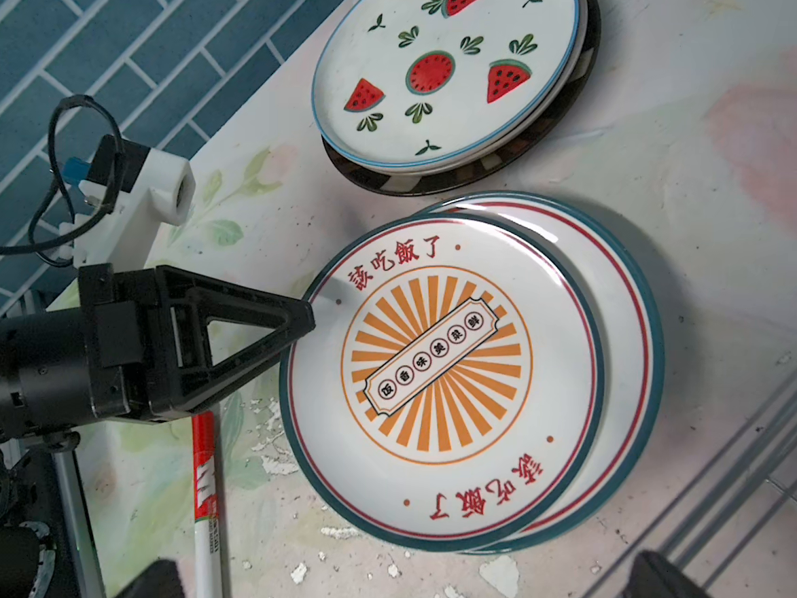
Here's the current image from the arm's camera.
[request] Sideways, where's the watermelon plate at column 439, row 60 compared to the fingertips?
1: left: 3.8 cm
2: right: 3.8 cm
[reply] 2: right: 3.8 cm
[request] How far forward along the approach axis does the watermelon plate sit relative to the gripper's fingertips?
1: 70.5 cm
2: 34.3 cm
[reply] 2: 34.3 cm
